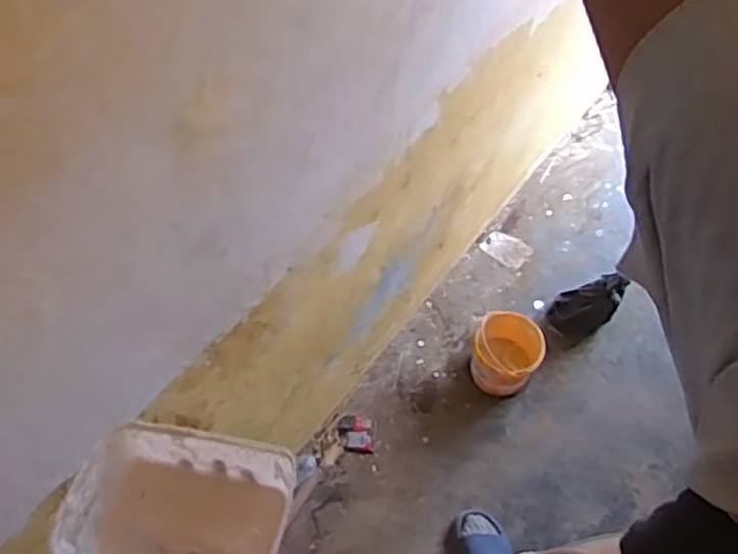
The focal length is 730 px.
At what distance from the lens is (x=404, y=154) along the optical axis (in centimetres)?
125.2

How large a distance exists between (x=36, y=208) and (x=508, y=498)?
1.346m

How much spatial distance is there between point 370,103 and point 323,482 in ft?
3.158

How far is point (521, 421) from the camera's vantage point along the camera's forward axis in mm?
1737

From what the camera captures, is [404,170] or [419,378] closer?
[404,170]

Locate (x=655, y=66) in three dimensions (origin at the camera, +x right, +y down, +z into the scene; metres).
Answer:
(0.084, -0.061, 0.214)

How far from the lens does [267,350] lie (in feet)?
4.001

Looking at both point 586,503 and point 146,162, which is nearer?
point 146,162

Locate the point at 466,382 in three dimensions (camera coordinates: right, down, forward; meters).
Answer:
(0.238, 0.258, 1.790)

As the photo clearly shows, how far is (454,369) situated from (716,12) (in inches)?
64.18

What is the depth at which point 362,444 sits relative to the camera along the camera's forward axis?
1.711 metres

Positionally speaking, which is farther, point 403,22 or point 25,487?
point 403,22

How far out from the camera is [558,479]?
1.686m

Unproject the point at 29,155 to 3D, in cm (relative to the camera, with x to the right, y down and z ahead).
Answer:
(-27.4, -9.8, 59.1)

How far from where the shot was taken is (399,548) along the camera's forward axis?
1.601m

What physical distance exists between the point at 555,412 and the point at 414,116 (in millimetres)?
867

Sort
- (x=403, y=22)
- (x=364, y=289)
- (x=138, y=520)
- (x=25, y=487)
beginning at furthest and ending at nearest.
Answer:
(x=364, y=289), (x=403, y=22), (x=25, y=487), (x=138, y=520)

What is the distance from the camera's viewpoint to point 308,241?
1132 millimetres

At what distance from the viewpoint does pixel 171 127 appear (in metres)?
0.712

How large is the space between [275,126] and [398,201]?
0.508 meters

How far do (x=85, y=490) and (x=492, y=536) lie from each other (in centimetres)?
117.6

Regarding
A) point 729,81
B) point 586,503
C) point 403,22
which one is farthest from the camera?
point 586,503

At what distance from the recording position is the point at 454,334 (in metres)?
1.843
